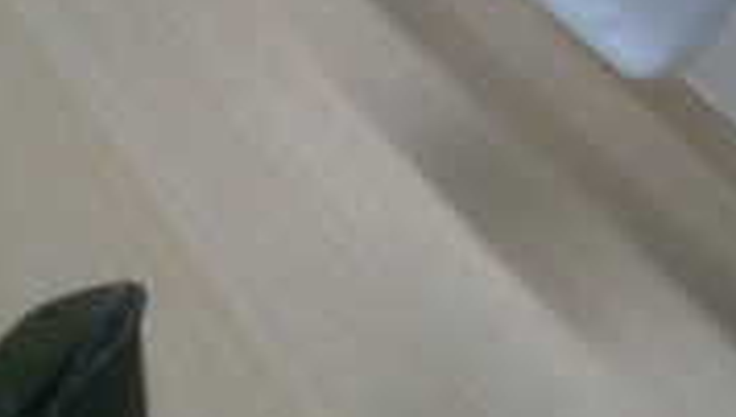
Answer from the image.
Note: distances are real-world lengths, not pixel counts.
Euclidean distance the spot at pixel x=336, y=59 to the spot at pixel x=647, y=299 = 3.4 inches
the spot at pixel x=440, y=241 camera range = 7.1 inches
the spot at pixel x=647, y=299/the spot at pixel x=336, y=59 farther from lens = The spot at pixel x=336, y=59
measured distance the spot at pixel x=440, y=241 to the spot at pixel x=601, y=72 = 2.1 inches
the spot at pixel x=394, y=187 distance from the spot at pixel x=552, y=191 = 1.3 inches
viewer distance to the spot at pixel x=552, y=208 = 7.2 inches
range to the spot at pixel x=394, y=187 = 7.4 inches
